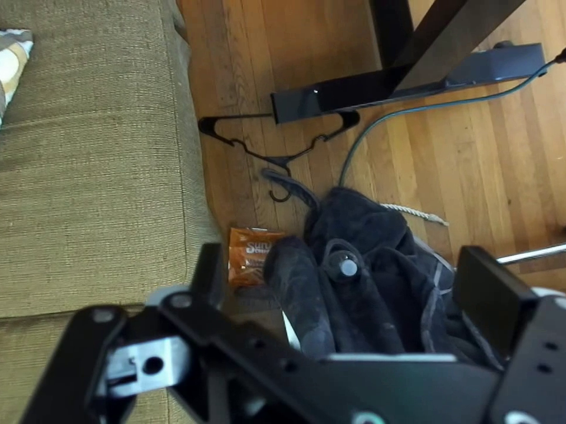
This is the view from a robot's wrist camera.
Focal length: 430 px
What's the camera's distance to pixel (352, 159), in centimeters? Pixel (352, 159) sits about 111 cm away.
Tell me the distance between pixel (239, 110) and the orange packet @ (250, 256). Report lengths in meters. ~0.37 m
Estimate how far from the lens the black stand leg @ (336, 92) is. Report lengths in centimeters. It's about 99 cm away.
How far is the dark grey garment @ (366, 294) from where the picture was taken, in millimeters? 701 mm, roughly.
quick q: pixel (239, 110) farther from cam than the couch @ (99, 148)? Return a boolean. True
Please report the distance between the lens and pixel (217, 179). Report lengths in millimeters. The camera is 1096 mm from pixel (217, 179).
